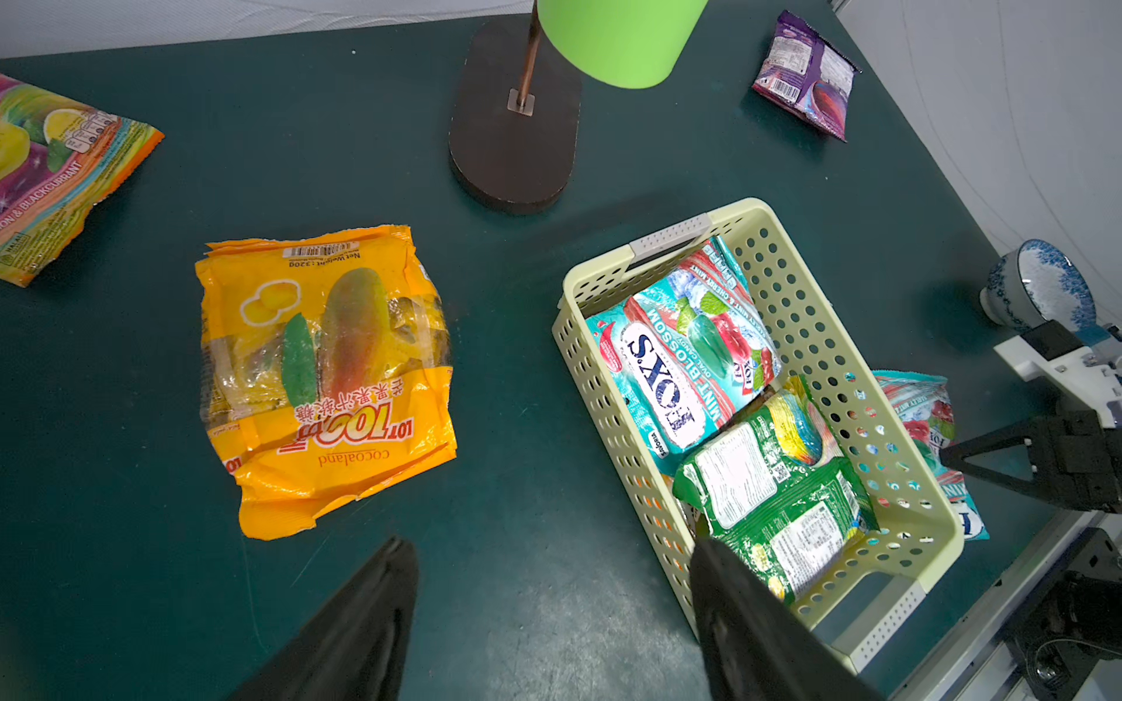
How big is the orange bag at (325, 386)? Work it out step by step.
Physical size ≈ 16.4 cm
Edge pixels: (311, 239), (338, 507)
Apparent size = √((338 - 311)² + (507 - 239)²) = 269 px
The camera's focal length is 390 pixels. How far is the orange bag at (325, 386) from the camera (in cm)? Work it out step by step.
Depth = focal length · physical size / apparent size = 390 · 16.4 / 269 = 23.8 cm
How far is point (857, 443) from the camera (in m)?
0.333
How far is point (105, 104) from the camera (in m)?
0.308
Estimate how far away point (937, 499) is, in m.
0.295
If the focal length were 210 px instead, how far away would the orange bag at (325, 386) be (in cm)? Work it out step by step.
Depth = focal length · physical size / apparent size = 210 · 16.4 / 269 = 12.8 cm
